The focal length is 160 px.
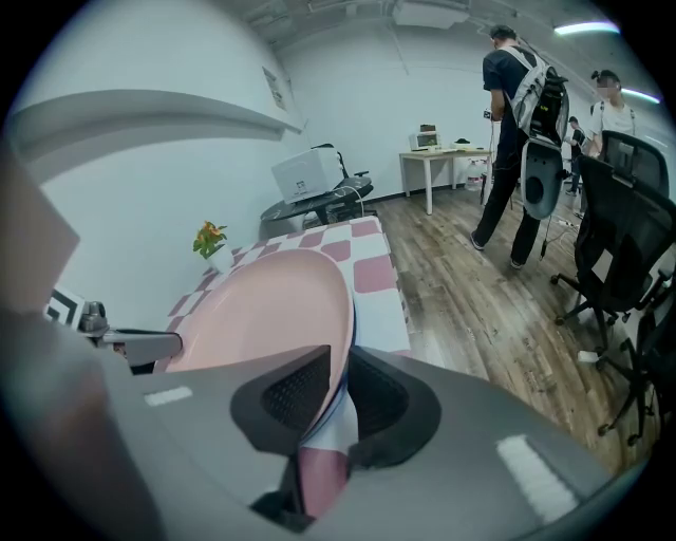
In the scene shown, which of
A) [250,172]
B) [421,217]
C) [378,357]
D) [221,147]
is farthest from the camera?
[421,217]

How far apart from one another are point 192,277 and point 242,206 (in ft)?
1.84

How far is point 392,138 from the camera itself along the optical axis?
1.96m

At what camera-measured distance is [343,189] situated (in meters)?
0.82

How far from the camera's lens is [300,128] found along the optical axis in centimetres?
179.4

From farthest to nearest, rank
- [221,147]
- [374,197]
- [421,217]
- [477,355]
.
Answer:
[374,197] > [421,217] > [221,147] > [477,355]

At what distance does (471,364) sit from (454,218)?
5.325 ft

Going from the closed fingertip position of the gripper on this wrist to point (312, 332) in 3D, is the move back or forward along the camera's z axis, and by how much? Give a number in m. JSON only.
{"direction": "forward", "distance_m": 0.033}

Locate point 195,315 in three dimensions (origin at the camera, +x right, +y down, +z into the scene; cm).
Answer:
(-18.8, 6.2, 15.9)

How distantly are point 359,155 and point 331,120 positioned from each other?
26.92 inches

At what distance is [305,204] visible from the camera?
0.80 metres

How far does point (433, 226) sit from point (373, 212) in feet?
2.90

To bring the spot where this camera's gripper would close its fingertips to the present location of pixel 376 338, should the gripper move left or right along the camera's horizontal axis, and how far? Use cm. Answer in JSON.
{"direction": "right", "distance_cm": 4.5}

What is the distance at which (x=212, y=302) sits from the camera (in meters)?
0.18

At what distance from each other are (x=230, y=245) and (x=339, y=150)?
223.0 centimetres

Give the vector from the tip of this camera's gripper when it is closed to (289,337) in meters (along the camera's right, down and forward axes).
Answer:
(-0.044, 0.017, 0.040)

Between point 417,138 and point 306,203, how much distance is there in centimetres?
215.2

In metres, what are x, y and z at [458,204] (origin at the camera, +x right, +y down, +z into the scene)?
(1.639, -0.876, 1.824)

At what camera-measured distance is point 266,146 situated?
120.6 centimetres

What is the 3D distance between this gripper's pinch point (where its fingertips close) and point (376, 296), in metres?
0.12

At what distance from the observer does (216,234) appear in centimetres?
36.1

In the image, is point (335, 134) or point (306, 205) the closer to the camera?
point (306, 205)

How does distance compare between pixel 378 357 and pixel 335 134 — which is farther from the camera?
pixel 335 134

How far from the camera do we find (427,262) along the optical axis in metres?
1.19

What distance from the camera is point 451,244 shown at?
1.27 metres

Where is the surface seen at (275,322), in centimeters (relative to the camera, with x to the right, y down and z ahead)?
(-7.2, 6.0, 16.0)

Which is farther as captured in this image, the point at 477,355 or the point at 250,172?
the point at 250,172
